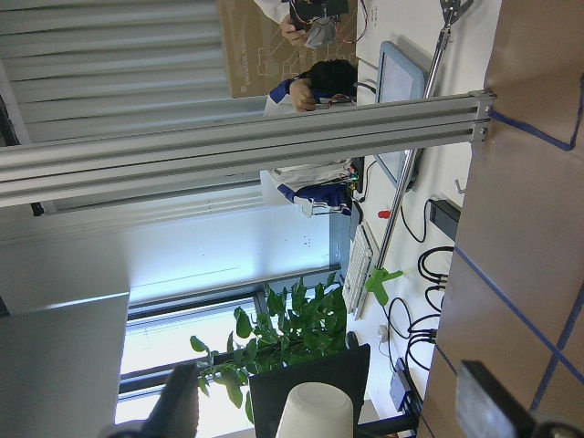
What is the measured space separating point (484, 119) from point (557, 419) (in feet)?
1.335

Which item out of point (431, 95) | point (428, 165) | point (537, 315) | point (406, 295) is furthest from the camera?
point (406, 295)

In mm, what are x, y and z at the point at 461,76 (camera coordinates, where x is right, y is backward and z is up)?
(298, -755, 255)

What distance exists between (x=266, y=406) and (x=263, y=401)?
31mm

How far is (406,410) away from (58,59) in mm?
3130

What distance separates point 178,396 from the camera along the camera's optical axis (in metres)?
0.123

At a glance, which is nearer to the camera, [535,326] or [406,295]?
[535,326]

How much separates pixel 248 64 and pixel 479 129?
2475 mm

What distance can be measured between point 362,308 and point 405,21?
0.966 meters

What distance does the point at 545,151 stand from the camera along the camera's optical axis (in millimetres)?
500

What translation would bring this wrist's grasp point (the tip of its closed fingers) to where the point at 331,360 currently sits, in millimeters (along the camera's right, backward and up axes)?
(82, -899, -297)

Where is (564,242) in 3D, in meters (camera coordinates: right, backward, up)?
(0.317, -0.496, -0.027)

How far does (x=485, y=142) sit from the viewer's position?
59.7 centimetres

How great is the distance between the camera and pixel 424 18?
2.745ft

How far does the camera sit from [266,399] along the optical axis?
1.065 metres

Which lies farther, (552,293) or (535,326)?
(535,326)

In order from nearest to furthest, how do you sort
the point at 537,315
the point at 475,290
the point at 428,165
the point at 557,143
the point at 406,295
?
the point at 557,143
the point at 537,315
the point at 475,290
the point at 428,165
the point at 406,295

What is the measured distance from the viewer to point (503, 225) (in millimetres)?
597

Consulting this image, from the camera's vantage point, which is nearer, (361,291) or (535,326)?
(535,326)

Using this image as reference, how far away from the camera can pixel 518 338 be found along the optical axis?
23.80 inches

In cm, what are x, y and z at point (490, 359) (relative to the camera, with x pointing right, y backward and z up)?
(31.6, -68.1, -22.5)

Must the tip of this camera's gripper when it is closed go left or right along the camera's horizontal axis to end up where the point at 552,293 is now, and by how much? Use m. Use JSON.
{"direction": "right", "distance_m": 0.310}

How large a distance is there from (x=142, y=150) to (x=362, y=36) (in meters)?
0.853

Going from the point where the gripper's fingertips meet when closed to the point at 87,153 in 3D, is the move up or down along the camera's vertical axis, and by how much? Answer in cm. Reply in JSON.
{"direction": "up", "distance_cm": 13.1}

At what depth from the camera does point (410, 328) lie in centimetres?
89.4

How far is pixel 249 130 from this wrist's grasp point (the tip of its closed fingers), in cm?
39.0

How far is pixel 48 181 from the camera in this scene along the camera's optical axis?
0.476 m
